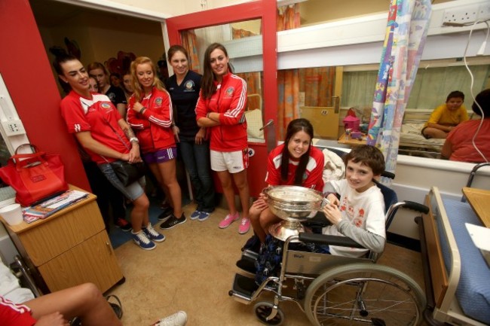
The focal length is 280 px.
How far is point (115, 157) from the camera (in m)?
2.08
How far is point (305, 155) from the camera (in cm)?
191.8
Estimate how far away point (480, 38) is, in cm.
176.2
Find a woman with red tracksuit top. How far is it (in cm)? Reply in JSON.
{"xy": [104, 141], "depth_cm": 205.8}
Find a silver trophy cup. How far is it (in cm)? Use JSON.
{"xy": [292, 208], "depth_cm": 156.6}
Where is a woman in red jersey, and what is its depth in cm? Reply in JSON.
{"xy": [226, 130], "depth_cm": 234.5}
